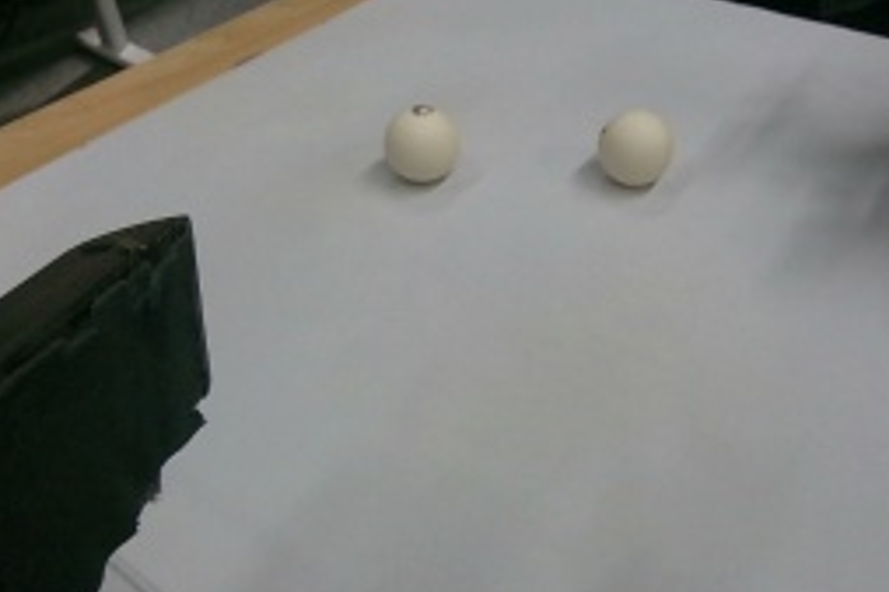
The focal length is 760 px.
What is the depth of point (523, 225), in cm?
39.1
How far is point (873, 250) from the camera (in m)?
0.377
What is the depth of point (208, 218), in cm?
39.1
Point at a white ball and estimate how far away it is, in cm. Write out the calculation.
Position in the image: (421, 141)
Edge pixels: (386, 143), (460, 143)
Size in the image = 460 - 386 = 74 px
True size: about 3.8 cm
Distance from the camera = focal length * true size / size in the image = 760 * 3.8 / 74 = 39.0 cm
